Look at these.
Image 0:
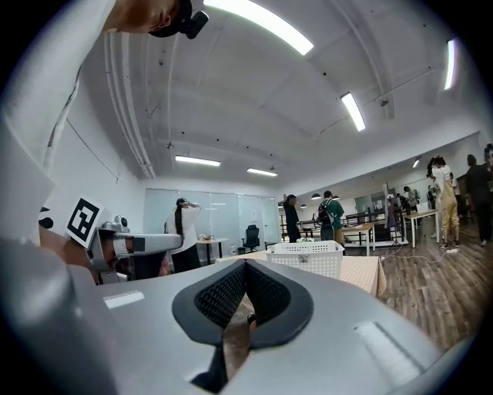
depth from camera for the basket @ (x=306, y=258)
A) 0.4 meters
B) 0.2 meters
A) 0.4 meters
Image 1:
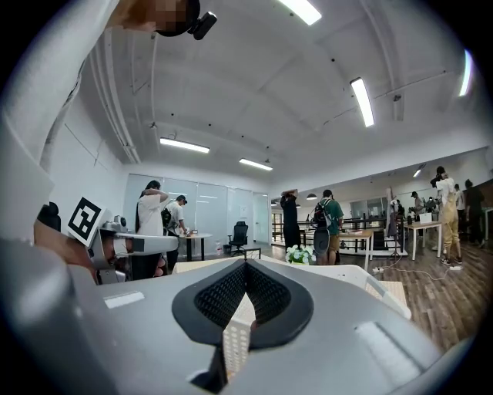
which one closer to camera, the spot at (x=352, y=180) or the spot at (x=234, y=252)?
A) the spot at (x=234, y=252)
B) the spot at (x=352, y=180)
B) the spot at (x=352, y=180)
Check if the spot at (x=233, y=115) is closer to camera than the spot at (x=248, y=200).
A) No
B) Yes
B) Yes
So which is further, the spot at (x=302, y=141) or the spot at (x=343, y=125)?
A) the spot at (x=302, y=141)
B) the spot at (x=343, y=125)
A) the spot at (x=302, y=141)
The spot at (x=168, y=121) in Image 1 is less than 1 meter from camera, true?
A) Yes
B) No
B) No
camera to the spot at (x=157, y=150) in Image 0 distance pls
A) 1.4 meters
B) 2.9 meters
B) 2.9 meters
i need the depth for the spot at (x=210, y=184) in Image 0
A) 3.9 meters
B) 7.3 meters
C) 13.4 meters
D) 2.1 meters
A) 3.9 meters
